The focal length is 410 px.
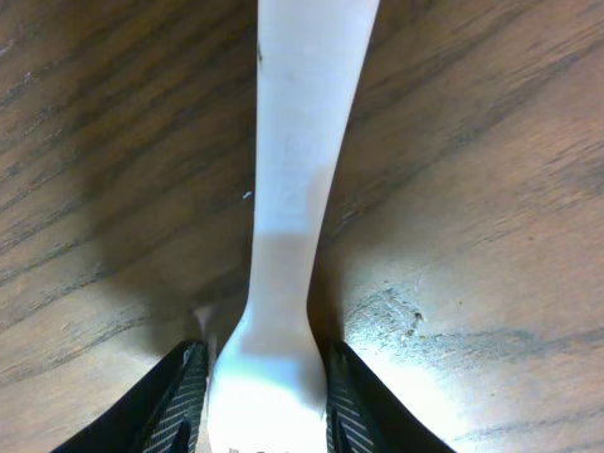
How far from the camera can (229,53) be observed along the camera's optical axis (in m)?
0.07

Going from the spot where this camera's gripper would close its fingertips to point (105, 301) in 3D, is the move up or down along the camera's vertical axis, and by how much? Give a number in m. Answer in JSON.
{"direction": "up", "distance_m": 0.018}

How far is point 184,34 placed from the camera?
6.8 cm

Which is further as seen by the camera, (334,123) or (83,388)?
(83,388)

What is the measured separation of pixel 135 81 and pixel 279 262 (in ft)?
0.14

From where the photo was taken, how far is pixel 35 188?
7.5cm

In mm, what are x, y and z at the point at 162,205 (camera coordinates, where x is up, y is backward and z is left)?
(4, -79, 28)

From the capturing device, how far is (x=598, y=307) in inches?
3.80

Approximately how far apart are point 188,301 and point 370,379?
41mm

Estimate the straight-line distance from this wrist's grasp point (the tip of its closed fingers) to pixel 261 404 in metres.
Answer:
0.008

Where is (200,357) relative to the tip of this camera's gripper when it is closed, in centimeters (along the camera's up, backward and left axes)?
(0.5, 0.4, 1.3)

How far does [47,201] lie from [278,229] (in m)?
0.05

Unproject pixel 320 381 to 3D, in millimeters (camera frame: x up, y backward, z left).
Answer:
(-35, -93, -4)

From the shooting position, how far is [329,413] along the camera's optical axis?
95mm

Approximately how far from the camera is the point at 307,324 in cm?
9.0

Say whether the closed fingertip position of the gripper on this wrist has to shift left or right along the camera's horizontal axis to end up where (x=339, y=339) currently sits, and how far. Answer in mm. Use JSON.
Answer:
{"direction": "right", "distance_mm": 18}

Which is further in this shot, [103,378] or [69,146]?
[103,378]

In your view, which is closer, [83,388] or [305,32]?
[305,32]

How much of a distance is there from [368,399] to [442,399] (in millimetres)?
41

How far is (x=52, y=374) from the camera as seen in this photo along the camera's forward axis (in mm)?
93

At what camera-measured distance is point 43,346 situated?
0.09 metres

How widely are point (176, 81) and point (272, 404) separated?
0.07 metres

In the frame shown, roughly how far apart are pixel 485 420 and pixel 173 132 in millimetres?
103

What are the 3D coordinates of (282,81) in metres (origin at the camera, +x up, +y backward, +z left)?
(0.025, -0.070, 0.003)

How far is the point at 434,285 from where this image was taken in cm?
9.1
